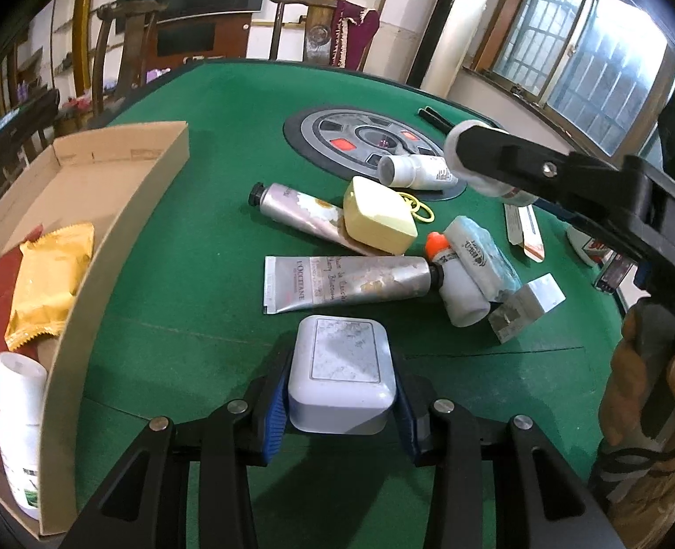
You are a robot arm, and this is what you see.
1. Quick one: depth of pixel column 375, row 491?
10 cm.
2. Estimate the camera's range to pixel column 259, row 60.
50 cm.
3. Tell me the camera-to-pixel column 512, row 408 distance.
13 cm.
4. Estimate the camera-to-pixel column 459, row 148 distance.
9 cm.
